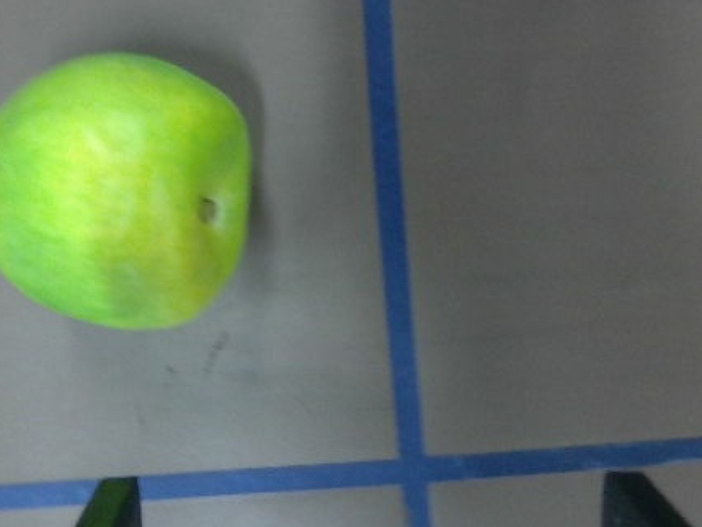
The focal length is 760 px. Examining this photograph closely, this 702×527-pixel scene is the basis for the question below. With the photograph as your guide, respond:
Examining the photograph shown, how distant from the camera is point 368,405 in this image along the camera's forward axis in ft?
0.931

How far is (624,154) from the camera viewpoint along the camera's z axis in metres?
0.273

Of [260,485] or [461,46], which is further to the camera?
[260,485]

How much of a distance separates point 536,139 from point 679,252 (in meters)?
0.066

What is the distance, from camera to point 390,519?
0.291 metres

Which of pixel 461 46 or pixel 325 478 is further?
pixel 325 478

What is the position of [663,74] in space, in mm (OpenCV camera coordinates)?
(110, -67, 269)

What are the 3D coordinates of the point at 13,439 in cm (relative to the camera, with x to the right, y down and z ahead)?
(-12.6, 6.6, 28.0)

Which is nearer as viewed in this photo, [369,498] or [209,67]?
[209,67]

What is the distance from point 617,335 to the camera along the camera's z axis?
0.930ft

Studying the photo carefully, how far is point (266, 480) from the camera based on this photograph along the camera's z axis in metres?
0.287

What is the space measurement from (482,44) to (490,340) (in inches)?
4.18

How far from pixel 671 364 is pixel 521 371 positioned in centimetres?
5.5

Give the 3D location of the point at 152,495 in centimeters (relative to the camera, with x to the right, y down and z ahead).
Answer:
(-7.4, 8.7, 28.6)

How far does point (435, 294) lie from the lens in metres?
0.278

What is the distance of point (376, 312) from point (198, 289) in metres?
0.072

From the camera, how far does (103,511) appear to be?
0.132 meters

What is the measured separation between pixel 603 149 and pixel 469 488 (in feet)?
0.439

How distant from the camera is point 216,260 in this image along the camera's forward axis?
237 mm

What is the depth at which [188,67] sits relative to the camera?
26.2 cm

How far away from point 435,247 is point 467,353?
0.041m
